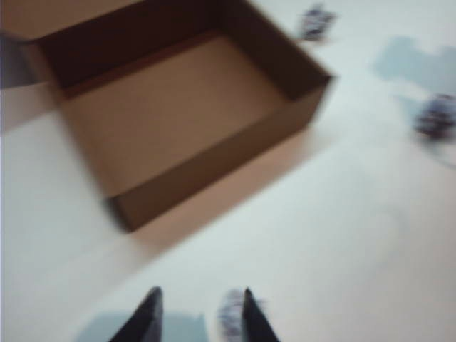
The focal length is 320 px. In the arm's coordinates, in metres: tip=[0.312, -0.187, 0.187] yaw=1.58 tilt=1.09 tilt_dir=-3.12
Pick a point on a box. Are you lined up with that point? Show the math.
Box: at (178, 89)
Going straight down, the gripper lands: below the picture
Error right in the picture ≈ -0.057 m
Error up in the picture ≈ 0.244 m
Picture right, in the arm's axes = (cos(yaw), sin(yaw)) = (cos(1.58), sin(1.58)) = (-0.009, 1.000)
Picture up, in the arm's axes = (-sin(yaw), cos(yaw)) = (-1.000, -0.009)
Move = error right * picture right + error up * picture up = -0.057 * (-0.009, 1.000) + 0.244 * (-1.000, -0.009) = (-0.243, -0.059) m
Goal = tip + move = (0.312, -0.187) + (-0.243, -0.059) = (0.069, -0.246) m
Distance to move = sqrt((-0.243)^2 + (-0.059)^2) = 0.250 m
Lined up (within 0.02 m)? 0.250 >= 0.02, so no
